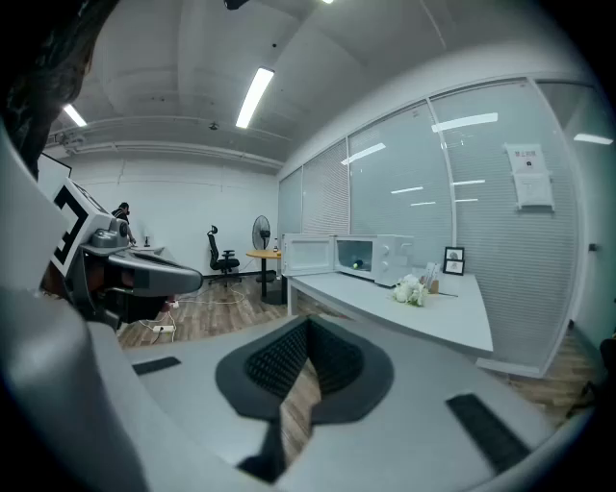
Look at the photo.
The point at (239, 290) sits 2.4 m from the camera.
Of the point at (409, 294) and the point at (277, 301), the camera is farther from the point at (277, 301).
distance from the point at (277, 301) to the point at (409, 294) is roughly 1.9 m
Judging by eye, the point at (323, 193) is 2.1 m from the camera.
The straight-line distance between the point at (323, 193) and the point at (226, 215) is 2.2 m.
Measured from the camera, the point at (253, 185) is 3.3 m away.
